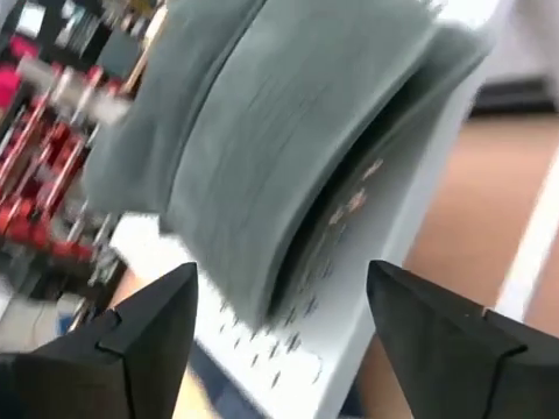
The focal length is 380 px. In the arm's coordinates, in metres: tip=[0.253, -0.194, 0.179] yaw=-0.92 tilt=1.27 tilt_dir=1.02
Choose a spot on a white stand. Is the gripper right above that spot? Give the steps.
White stand: pixel (346, 300)
Going straight down, the gripper lands at: (529, 400)
Offset right in the image: about -0.007 m
Offset up in the image: about 0.010 m
Image right, in the arm's axes = (cos(yaw), sin(yaw)) = (cos(-0.92), sin(-0.92)) = (0.606, -0.796)
Image up, in the arm's axes = (-sin(yaw), cos(yaw)) = (0.796, 0.606)
Move = offset right * image right + offset up * image up = -0.007 * (0.606, -0.796) + 0.010 * (0.796, 0.606) = (0.004, 0.012) m
Goal = tip + move = (0.253, -0.194) + (0.004, 0.012) = (0.257, -0.182) m
Distance to move = sqrt(0.004^2 + 0.012^2) = 0.013 m
Lined up (within 0.02 m)? 0.013 < 0.02, so yes
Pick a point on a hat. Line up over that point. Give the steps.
Hat: pixel (291, 139)
Going straight down, the gripper lands at: (529, 400)
Offset right in the image: about 0.011 m, after correcting for the viewing angle (in raw pixels, the point is left of the landing spot)
Offset up in the image: about 0.054 m
Image right, in the arm's axes = (cos(yaw), sin(yaw)) = (cos(-0.92), sin(-0.92)) = (0.606, -0.796)
Image up, in the arm's axes = (-sin(yaw), cos(yaw)) = (0.796, 0.606)
Move = offset right * image right + offset up * image up = 0.011 * (0.606, -0.796) + 0.054 * (0.796, 0.606) = (0.050, 0.024) m
Goal = tip + move = (0.253, -0.194) + (0.050, 0.024) = (0.303, -0.170) m
Distance to move = sqrt(0.050^2 + 0.024^2) = 0.055 m
Already lined up (within 0.02 m)? 0.055 >= 0.02, so no
